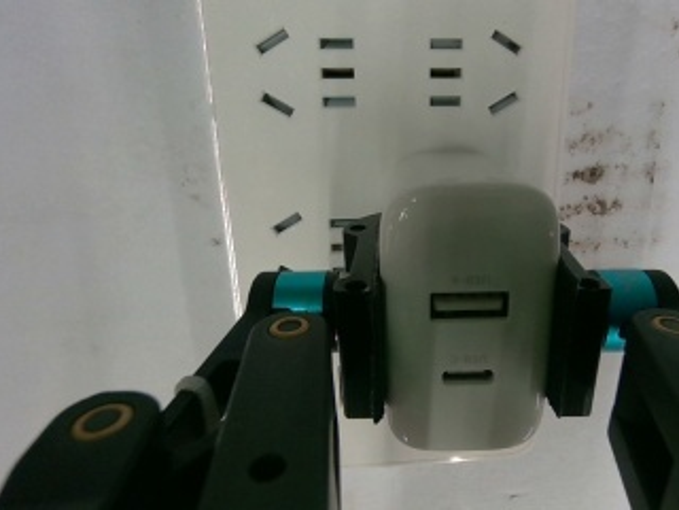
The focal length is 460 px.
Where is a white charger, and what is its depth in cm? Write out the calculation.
Position in the image: (467, 234)
Edge pixels: (387, 314), (550, 314)
Apparent size = 550 - 387 = 163 px
Physical size ≈ 3.1 cm
Depth = focal length × physical size / apparent size = 460 × 3.1 / 163 = 8.7 cm
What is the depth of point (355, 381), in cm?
8.6
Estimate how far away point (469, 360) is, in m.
0.088
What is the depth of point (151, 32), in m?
0.125
